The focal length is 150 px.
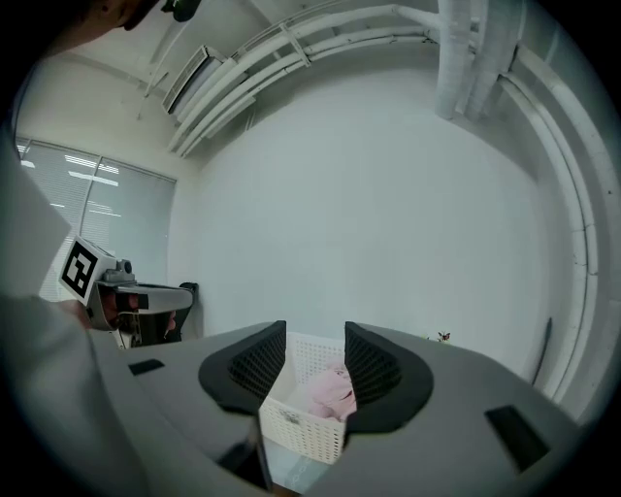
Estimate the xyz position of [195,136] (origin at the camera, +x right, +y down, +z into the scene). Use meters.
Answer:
(-1.405, -1.352, 1.220)

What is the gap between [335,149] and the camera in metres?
0.775

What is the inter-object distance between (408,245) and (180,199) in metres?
2.464

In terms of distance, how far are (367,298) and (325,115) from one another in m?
1.196

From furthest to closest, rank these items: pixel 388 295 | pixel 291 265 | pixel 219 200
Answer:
pixel 219 200 → pixel 291 265 → pixel 388 295

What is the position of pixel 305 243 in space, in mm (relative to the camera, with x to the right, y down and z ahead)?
(-40, -31, 818)

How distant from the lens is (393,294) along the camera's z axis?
605 mm

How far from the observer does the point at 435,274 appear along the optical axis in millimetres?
529

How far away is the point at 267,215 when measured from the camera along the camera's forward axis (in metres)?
0.963

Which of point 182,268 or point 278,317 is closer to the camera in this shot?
point 278,317

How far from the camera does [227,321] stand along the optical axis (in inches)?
43.91

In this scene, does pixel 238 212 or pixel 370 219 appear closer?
pixel 370 219

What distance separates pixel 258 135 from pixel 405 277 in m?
1.585

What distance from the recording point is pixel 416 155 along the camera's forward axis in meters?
0.578

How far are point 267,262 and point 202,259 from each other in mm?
1004

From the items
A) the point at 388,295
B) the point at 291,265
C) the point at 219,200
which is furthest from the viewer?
the point at 219,200

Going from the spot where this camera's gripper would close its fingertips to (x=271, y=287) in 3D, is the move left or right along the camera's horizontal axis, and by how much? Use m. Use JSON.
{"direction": "left", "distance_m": 0.258}

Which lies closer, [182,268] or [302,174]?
[302,174]

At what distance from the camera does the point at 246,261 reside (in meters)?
1.026

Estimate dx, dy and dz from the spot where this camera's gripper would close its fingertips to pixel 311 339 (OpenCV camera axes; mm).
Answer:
(6, 235, 316)

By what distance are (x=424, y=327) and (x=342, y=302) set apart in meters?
0.415

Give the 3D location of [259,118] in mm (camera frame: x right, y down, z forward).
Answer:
(-540, -1328, 1161)

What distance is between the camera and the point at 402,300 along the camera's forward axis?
1.918 ft

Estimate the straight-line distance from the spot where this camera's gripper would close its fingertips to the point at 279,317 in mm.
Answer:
867

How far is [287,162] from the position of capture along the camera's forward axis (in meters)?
0.925

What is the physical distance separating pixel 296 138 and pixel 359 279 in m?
1.033

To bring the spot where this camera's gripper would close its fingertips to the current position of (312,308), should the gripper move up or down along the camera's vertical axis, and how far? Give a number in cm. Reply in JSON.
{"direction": "down", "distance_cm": 27.5}
